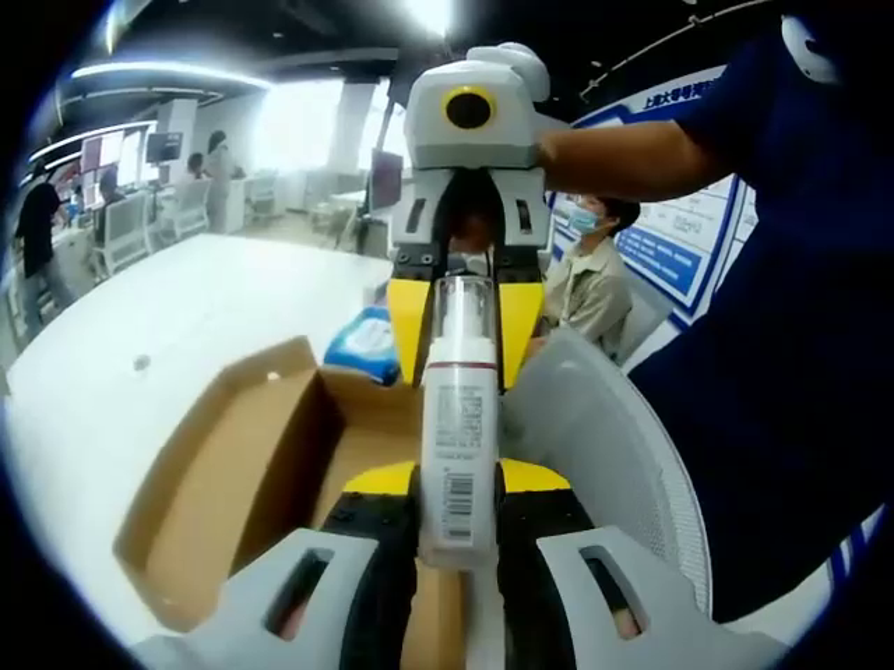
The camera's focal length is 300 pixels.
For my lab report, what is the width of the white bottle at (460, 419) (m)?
About 0.028 m, judging by the image.

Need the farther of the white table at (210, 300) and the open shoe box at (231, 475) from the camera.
The white table is the more distant one.

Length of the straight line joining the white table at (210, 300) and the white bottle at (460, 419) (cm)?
Approximately 67.8 cm.

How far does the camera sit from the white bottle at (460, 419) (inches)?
4.1 in.

